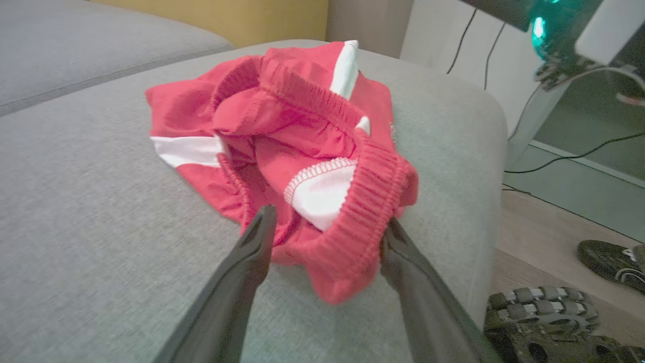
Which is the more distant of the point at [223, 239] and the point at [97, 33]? Looks like the point at [97, 33].
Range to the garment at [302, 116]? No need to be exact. That's 14 centimeters.
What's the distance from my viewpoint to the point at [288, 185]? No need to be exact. It's about 13 centimeters away.
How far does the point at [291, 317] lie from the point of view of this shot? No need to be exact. 13 centimeters from the camera.
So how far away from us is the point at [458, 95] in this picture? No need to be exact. It's roughly 38 centimeters from the lens.
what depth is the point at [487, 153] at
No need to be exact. Its depth is about 27 centimeters.
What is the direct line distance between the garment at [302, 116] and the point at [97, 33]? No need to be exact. roughly 71 centimeters
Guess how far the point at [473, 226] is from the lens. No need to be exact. 19 centimeters or so.
